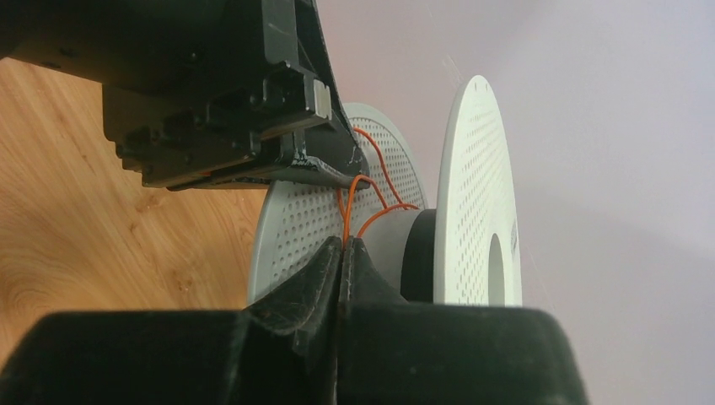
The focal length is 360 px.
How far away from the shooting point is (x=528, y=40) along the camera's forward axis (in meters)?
0.528

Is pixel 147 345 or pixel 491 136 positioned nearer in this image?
pixel 147 345

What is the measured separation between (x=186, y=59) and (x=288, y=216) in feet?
0.215

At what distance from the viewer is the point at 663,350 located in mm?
590

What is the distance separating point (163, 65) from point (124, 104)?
0.106ft

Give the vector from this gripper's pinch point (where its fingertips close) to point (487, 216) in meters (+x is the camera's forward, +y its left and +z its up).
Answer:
(0.001, -0.062, 0.011)

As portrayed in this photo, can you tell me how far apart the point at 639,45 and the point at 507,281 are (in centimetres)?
47.5

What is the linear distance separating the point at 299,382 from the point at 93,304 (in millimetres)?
320

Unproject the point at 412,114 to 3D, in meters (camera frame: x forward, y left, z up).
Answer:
(0.640, -0.104, 0.152)

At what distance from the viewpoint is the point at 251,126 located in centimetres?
8.9

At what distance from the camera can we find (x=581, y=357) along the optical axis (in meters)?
0.655

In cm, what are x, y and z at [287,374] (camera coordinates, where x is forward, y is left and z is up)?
(5.8, 1.1, -2.8)

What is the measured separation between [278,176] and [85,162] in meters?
0.306

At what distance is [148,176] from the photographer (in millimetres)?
116

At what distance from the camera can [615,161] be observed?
1.744 feet

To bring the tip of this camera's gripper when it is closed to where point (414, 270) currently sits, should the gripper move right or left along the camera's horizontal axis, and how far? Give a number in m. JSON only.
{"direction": "right", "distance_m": 0.032}

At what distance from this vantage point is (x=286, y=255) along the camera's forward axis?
13.5 centimetres

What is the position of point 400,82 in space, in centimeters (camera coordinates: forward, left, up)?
(63.2, -8.1, 20.6)

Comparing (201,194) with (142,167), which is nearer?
(142,167)

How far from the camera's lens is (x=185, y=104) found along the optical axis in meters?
0.095

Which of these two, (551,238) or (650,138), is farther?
(551,238)

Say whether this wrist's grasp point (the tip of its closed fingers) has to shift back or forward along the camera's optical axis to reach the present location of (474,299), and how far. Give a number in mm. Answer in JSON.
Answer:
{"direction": "back", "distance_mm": 33}

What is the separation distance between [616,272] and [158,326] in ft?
2.342

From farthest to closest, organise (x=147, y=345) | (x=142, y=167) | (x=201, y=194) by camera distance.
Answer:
(x=201, y=194)
(x=142, y=167)
(x=147, y=345)

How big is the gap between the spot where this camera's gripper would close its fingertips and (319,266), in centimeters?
4.3

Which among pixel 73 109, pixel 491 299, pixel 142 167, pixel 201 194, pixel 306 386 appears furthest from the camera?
pixel 201 194

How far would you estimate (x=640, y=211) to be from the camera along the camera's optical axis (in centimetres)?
53.9
